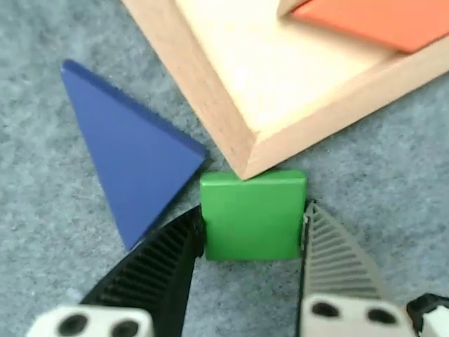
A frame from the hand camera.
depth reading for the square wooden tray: 9 cm.
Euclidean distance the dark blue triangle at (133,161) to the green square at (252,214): 4 cm.
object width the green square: 3 cm.
